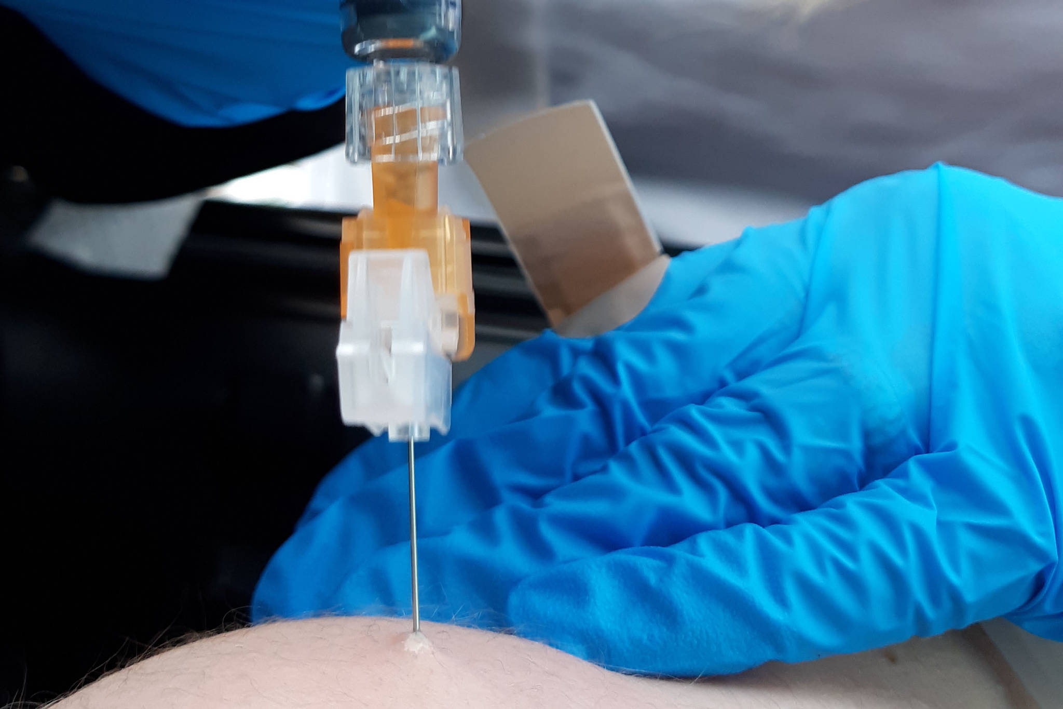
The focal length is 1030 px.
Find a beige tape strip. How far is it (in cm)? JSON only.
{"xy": [563, 205], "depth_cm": 11.9}
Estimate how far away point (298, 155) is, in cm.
16.2
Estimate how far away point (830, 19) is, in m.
0.146
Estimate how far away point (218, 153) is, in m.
0.160
